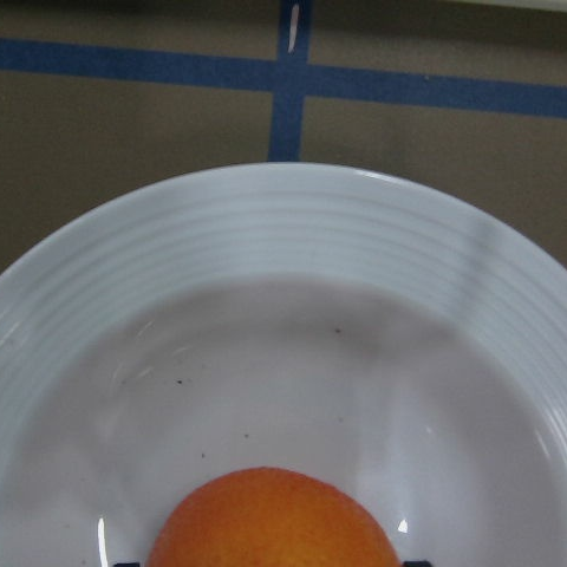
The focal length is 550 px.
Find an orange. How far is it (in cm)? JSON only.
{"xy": [266, 516], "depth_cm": 13.6}
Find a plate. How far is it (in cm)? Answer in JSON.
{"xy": [333, 324], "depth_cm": 16.2}
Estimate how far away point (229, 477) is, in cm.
15.6
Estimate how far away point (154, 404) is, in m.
0.170
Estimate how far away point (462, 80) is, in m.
0.177
